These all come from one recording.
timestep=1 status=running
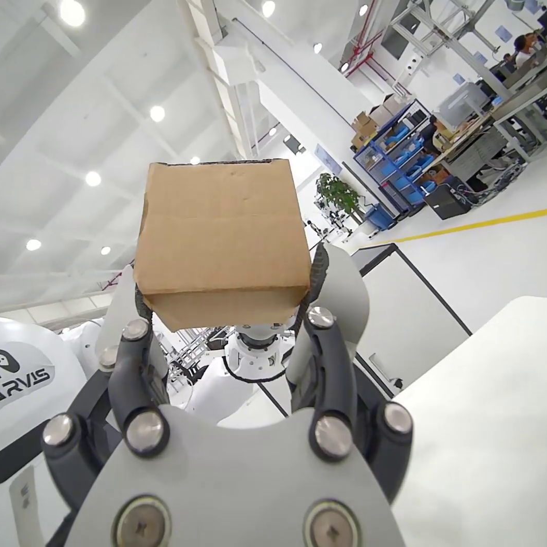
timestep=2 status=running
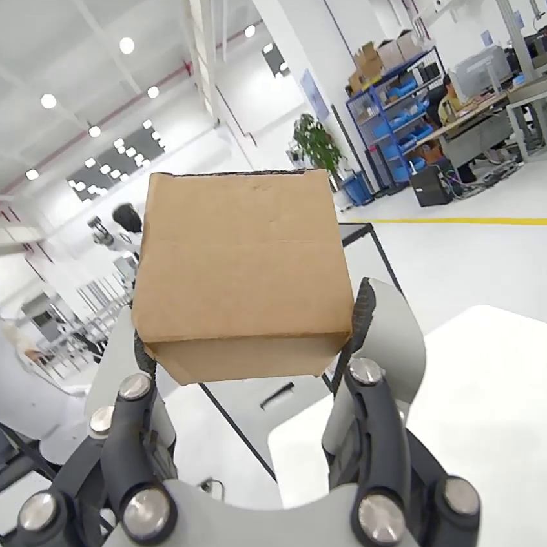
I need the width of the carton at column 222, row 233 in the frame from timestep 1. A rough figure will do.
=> 3 in.
